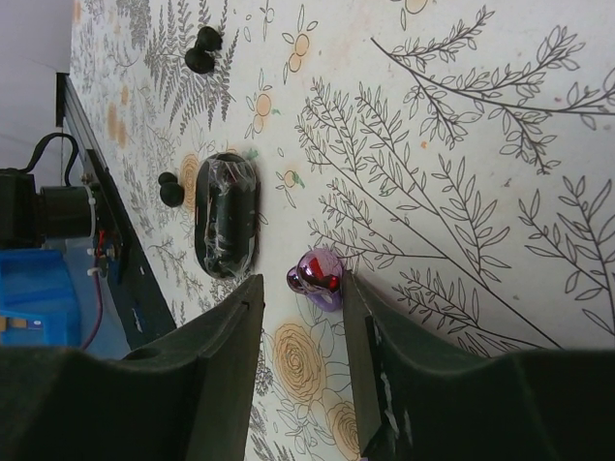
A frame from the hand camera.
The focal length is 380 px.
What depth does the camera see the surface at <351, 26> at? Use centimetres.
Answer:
about 14.4 centimetres
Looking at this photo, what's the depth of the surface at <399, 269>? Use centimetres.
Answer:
about 13.5 centimetres
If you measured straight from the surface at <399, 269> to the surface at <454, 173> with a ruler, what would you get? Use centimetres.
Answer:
about 3.8 centimetres
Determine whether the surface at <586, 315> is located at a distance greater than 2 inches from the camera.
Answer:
yes
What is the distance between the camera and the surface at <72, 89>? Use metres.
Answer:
about 0.585 metres
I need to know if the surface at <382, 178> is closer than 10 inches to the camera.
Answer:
yes
